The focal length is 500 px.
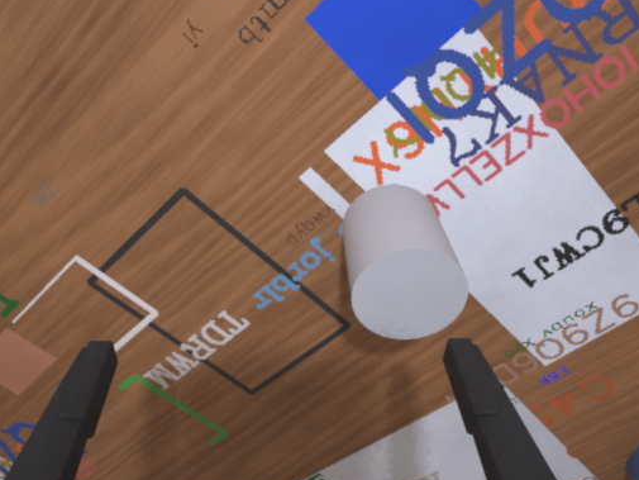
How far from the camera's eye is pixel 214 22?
0.400 feet

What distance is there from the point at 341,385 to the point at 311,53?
0.412ft

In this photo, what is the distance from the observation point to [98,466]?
22.1 cm

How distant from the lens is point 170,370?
190 mm

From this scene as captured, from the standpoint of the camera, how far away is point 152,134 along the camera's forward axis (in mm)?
138

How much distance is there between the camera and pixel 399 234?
4.97 inches

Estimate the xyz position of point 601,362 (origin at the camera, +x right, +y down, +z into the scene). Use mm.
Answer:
(103, 45, 192)

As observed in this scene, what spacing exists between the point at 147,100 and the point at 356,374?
12.4 cm

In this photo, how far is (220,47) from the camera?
0.412ft

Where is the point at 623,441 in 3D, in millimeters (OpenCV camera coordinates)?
(124, 82, 218)

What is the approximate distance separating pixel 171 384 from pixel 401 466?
0.106 m

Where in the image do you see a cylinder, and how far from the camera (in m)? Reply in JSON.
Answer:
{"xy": [401, 264], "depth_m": 0.123}

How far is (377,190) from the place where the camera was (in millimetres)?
147

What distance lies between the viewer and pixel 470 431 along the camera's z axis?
97mm
